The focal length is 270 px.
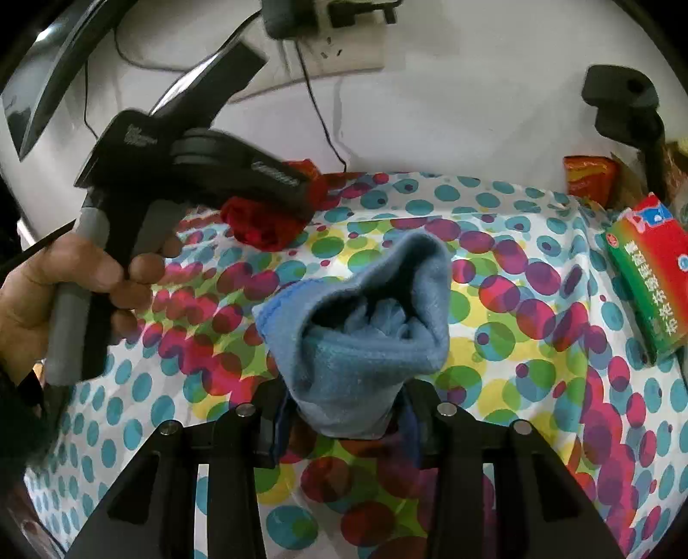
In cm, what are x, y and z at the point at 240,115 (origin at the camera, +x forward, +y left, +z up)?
(22.1, 11.1, 18.8)

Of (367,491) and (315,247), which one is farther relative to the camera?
(315,247)

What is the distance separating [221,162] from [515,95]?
24.6 cm

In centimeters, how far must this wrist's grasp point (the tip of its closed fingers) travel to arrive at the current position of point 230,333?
8.2

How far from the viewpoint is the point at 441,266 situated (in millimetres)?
68

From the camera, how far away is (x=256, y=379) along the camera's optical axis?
13.6 cm

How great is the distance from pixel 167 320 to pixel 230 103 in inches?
8.92

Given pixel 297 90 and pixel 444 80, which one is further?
pixel 297 90

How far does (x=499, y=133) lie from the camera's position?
0.611 feet

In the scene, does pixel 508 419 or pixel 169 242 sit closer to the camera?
pixel 508 419

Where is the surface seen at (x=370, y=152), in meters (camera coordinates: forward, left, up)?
(0.237, -0.026, 0.139)

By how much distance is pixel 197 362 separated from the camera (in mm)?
150

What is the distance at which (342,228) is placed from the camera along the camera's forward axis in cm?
20.8

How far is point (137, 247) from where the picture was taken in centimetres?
9.9

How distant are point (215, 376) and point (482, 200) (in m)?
0.251

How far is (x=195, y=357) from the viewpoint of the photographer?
0.152 metres

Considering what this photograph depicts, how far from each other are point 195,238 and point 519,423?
30.5cm

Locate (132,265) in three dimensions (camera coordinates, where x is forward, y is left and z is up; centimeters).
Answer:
(9.8, 10.4, 1.2)

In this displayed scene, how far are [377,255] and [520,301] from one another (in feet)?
0.331

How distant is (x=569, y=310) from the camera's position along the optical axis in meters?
0.108

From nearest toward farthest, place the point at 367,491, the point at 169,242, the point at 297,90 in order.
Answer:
the point at 367,491, the point at 169,242, the point at 297,90

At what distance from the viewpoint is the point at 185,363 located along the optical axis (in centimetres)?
15.0

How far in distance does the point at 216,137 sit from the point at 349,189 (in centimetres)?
16.6

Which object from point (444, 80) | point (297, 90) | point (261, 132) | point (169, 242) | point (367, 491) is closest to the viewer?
point (367, 491)

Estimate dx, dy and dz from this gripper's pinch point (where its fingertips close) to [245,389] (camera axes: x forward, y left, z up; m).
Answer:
(0.003, 0.056, -0.019)

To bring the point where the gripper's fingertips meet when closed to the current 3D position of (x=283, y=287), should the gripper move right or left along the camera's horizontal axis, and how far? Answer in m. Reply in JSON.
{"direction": "left", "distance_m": 0.043}

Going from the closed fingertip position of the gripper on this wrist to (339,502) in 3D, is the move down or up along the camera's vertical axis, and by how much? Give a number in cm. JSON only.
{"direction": "down", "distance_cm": 5.6}
